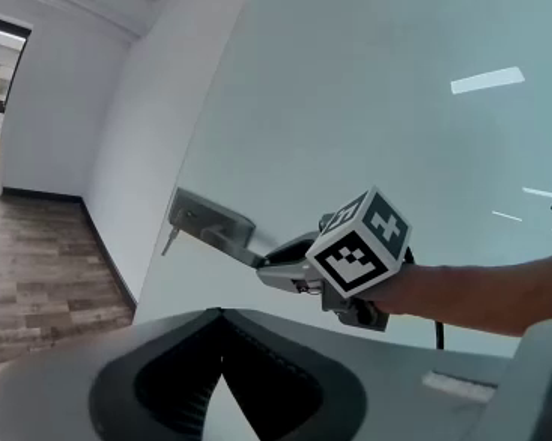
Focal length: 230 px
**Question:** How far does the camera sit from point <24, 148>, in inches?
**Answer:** Roughly 48.8 in.

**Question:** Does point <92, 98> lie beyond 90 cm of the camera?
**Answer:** Yes.

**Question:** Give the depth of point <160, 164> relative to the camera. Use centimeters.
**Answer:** Roughly 112.8 cm.

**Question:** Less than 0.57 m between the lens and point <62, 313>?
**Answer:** No.

